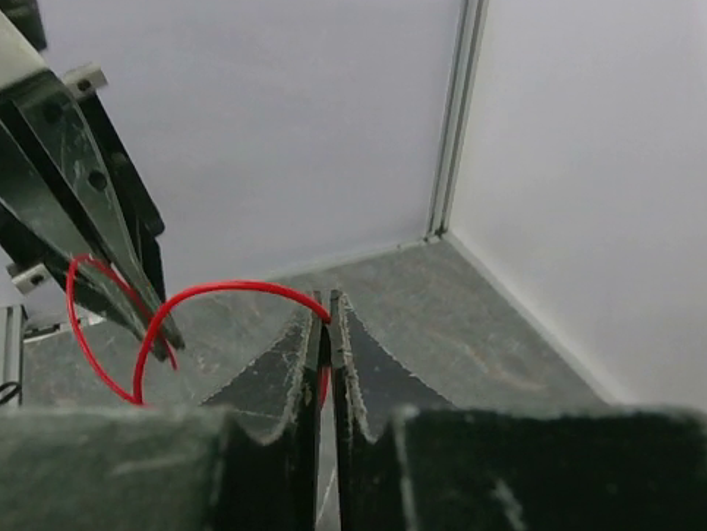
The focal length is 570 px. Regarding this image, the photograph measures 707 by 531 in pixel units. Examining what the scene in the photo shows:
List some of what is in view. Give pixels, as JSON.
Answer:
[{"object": "red cable", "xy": [233, 285]}]

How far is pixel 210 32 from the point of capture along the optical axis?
0.73m

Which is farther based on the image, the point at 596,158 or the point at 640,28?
the point at 596,158

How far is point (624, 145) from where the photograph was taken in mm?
699

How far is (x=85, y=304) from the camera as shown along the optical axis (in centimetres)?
27.9

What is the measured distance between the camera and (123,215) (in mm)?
275

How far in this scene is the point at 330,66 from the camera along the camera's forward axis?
32.66 inches

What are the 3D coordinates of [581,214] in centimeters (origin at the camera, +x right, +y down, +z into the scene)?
(30.9, -7.0, 78.1)

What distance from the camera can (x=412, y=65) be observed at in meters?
0.89

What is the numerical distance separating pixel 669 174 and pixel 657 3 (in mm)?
188

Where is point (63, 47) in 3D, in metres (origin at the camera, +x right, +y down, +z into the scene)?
(-0.352, -0.264, 0.665)

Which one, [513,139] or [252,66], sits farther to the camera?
[513,139]

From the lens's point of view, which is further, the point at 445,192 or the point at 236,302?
the point at 445,192

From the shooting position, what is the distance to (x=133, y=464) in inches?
1.27

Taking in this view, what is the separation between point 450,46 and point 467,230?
320 millimetres

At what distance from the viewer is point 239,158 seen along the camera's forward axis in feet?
2.82

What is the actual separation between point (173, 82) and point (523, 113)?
0.50m

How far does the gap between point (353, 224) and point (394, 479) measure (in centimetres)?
100.4
